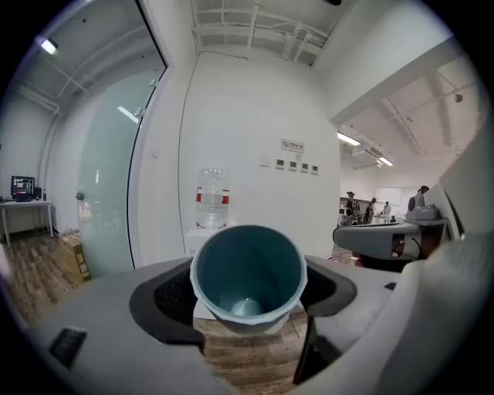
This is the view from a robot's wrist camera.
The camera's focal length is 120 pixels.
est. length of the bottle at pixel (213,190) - 42.5 centimeters
